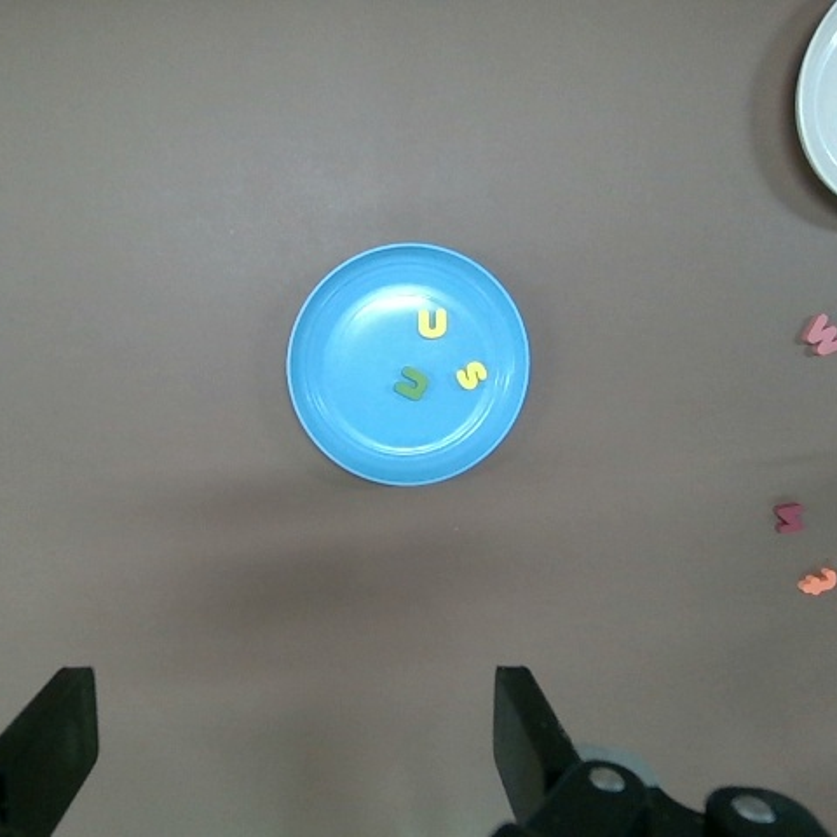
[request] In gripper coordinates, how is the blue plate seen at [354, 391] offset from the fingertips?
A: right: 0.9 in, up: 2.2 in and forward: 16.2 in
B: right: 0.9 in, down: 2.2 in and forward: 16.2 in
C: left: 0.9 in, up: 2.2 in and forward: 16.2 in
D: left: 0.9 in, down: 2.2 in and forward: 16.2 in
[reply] A
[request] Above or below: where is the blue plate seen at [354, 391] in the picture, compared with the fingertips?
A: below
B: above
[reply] B
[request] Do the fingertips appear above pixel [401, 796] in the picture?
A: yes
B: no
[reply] A
